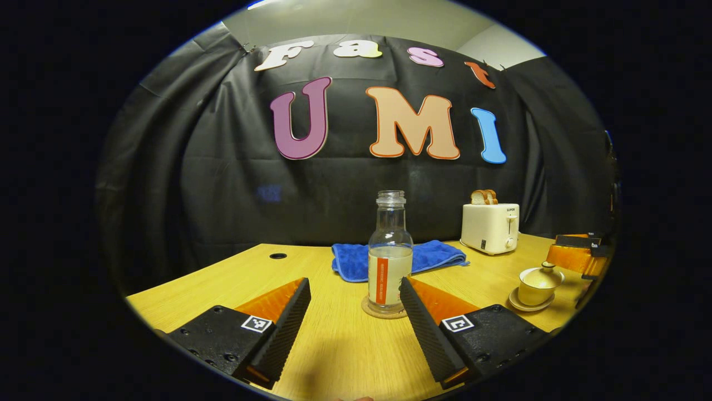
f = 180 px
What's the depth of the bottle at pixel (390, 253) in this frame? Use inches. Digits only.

7.6

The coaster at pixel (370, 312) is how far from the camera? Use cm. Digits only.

20.5

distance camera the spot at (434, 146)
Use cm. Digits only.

54.8

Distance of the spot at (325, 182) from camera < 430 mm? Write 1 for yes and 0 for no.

0

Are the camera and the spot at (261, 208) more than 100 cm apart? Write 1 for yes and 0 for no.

0

